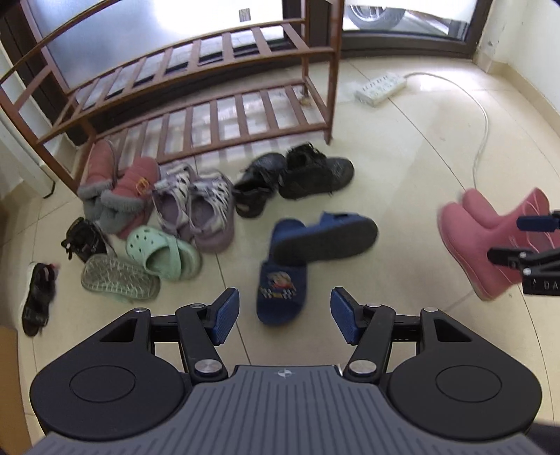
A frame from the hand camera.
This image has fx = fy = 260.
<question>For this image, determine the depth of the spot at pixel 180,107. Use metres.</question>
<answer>About 0.633m.</answer>
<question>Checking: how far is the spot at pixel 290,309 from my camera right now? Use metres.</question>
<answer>About 0.423m.</answer>
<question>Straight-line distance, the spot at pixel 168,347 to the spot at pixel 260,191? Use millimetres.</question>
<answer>About 335mm.</answer>
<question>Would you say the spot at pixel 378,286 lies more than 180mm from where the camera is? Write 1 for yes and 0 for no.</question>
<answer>1</answer>
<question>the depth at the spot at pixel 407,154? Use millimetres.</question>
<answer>About 596mm.</answer>
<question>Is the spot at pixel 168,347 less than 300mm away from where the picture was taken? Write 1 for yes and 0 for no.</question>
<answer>0</answer>
